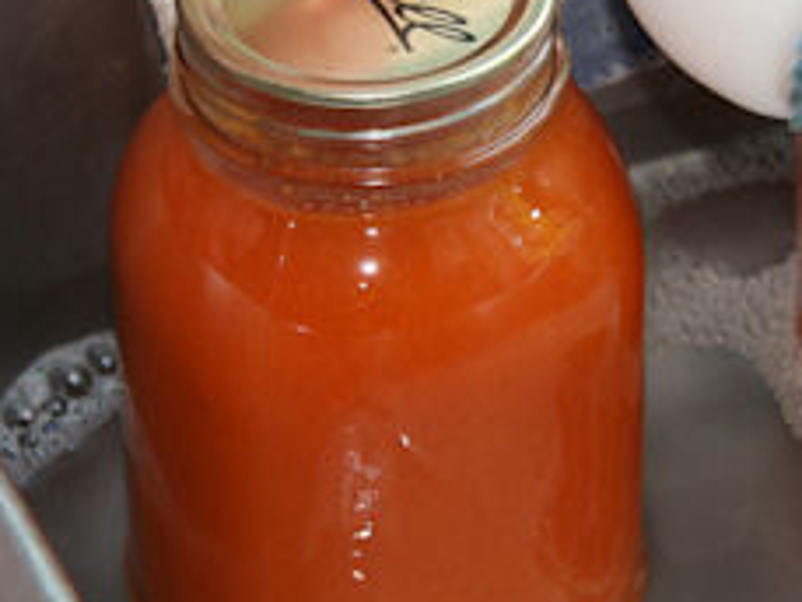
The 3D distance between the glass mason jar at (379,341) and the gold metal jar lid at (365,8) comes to 2.4 in.
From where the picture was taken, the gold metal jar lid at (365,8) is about 26.0 in away.
